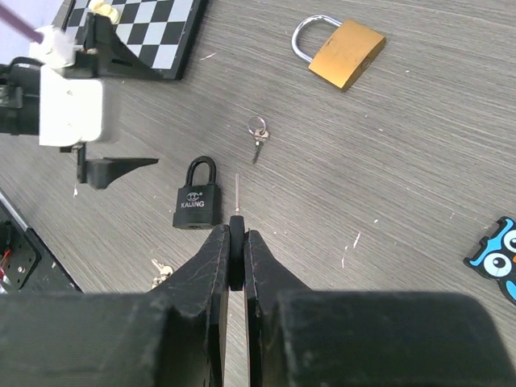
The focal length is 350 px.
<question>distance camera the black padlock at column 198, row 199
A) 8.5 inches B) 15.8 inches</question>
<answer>B)</answer>
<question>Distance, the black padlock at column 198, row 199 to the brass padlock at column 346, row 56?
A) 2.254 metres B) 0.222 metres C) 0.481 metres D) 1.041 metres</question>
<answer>B)</answer>
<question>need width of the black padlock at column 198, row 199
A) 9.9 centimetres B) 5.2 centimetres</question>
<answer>B)</answer>
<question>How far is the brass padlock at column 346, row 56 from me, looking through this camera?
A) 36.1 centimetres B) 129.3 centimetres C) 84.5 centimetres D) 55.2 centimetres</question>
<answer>A)</answer>
